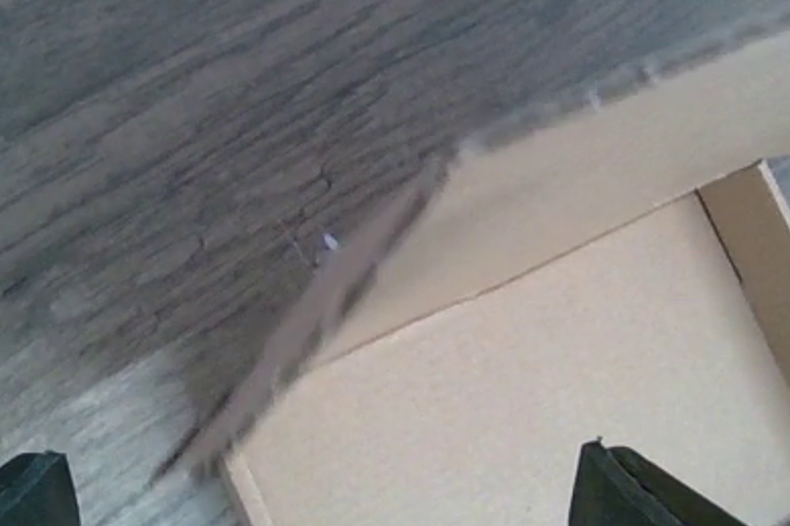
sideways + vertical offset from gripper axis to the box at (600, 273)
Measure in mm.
96 to the right, 64 down
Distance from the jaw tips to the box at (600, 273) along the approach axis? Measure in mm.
168
